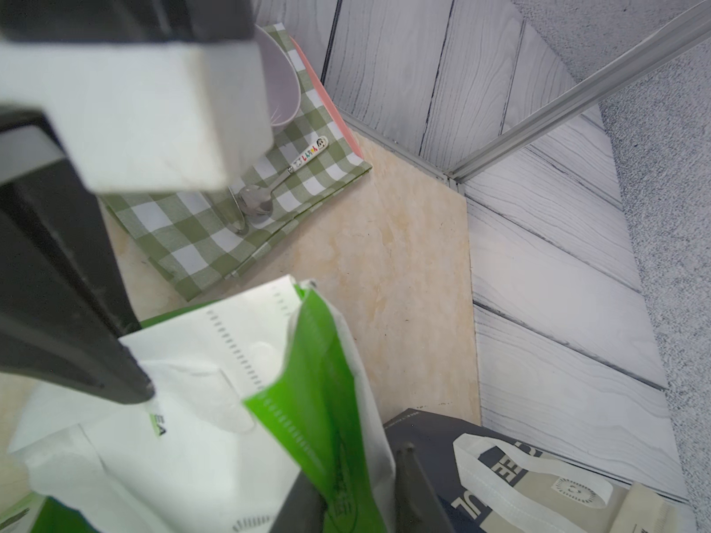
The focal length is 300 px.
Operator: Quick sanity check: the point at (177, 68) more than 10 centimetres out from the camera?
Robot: nope
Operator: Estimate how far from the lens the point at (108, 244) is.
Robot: It's roughly 10.2 centimetres from the lens.
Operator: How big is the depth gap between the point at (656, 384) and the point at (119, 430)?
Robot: The point at (656, 384) sits 23.8 centimetres further back.
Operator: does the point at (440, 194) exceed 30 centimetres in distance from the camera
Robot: yep
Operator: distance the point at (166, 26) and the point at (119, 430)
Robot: The distance is about 14.8 centimetres.
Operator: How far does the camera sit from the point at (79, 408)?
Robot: It's 12.6 centimetres away.
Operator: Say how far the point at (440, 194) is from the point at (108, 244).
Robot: About 55.2 centimetres, straight-line.
